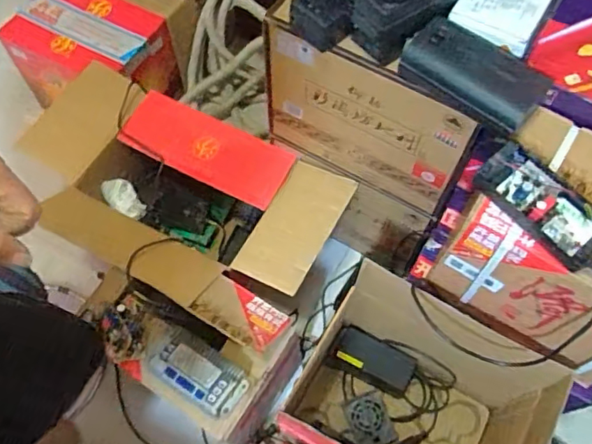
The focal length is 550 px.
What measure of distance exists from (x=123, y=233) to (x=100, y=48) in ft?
1.636

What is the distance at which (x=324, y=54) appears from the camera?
861mm

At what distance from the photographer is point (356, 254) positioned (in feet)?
4.455

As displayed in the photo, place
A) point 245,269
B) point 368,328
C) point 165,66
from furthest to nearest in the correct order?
point 165,66, point 368,328, point 245,269

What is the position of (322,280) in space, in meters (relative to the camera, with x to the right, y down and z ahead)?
(0.066, 0.142, 1.343)

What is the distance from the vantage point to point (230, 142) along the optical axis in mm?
1183

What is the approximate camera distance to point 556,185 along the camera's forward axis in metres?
0.715

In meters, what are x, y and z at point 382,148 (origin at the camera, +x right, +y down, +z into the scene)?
(0.154, -0.131, 0.980)

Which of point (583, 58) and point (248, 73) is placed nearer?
point (583, 58)

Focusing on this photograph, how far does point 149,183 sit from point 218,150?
0.625ft

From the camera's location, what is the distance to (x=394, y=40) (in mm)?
790

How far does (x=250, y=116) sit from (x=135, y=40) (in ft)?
1.126

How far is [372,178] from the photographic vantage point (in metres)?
1.066

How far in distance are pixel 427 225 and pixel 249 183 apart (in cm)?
37.0

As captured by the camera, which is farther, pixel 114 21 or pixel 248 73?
pixel 248 73

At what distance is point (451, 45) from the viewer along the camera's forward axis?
30.43 inches

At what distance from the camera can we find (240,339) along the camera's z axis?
90.9 centimetres

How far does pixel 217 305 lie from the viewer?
953mm

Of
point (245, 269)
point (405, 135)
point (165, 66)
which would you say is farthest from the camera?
point (165, 66)

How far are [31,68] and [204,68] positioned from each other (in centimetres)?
41.5

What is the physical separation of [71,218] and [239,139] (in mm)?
380

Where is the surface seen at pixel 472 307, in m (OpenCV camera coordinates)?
(0.295, 0.143, 0.920)
